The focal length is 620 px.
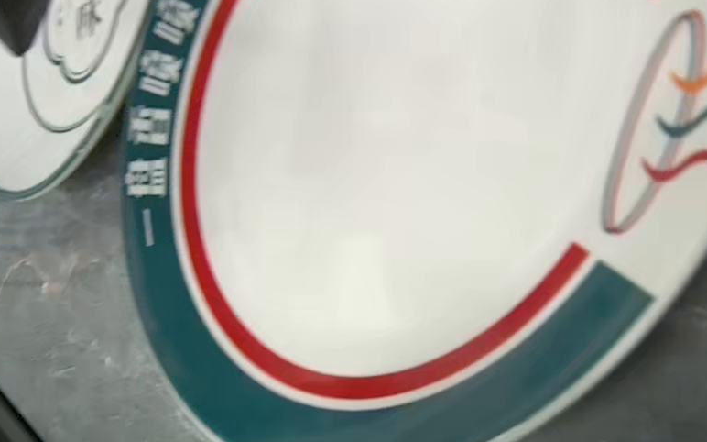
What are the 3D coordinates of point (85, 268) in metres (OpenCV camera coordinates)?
(-0.125, 0.022, 0.284)

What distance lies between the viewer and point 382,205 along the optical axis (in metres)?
0.174

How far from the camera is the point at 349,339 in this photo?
0.556 ft

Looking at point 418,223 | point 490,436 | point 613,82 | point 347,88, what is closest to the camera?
point 490,436

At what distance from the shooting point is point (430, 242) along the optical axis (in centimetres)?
16.2

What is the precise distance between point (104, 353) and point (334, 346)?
0.137m

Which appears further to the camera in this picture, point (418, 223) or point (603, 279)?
point (418, 223)

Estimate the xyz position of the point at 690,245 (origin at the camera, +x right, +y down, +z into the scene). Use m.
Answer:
(0.058, 0.005, 0.109)

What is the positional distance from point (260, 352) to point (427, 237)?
2.43 inches

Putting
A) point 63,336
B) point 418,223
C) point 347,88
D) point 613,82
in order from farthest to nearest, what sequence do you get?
point 63,336 > point 347,88 > point 418,223 > point 613,82

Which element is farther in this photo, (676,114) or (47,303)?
(47,303)

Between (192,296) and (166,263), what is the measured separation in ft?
0.056

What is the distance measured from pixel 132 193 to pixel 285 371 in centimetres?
9.2

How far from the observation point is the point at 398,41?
0.601 ft

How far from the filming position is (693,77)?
0.125 metres

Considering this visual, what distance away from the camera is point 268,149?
207mm

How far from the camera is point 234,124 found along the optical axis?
219 mm

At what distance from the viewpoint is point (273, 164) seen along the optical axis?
0.204 meters

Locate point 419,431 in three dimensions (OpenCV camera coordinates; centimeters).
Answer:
(1.5, 4.6, 13.8)

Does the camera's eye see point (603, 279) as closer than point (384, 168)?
Yes

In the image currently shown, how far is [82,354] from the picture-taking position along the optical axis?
10.65 inches

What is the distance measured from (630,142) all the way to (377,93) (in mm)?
73

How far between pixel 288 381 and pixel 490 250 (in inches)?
2.63
